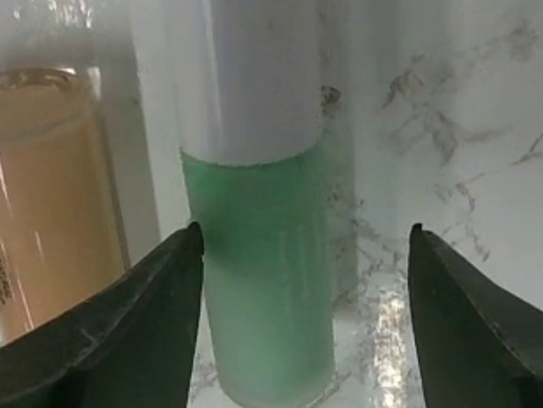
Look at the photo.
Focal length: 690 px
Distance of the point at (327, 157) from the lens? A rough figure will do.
About 0.17 m
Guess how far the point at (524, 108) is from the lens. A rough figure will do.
About 0.16 m
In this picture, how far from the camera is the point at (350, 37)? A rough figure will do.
About 0.15 m
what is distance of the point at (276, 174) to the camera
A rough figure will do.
About 0.15 m
